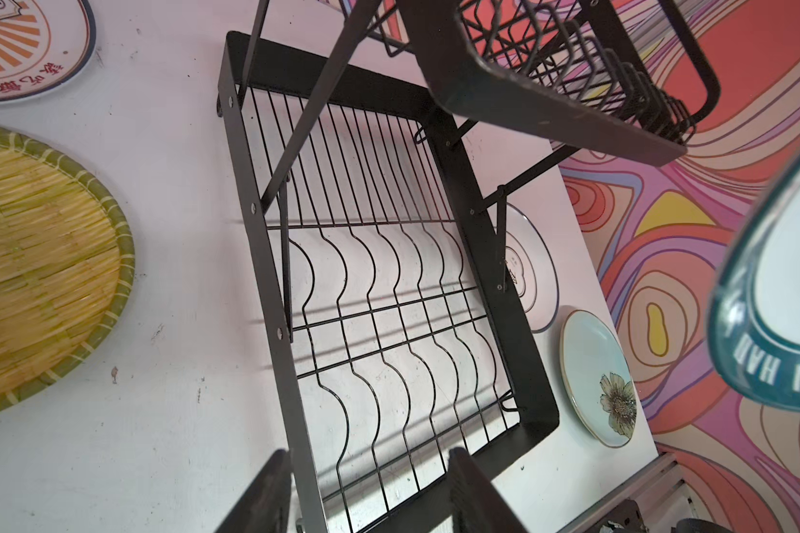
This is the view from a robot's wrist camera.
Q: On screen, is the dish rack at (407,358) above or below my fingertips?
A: The dish rack at (407,358) appears above the fingertips in the camera image.
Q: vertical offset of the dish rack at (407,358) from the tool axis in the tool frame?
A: Move 5.3 in down.
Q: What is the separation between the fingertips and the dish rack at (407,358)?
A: 10.2 in in a straight line.
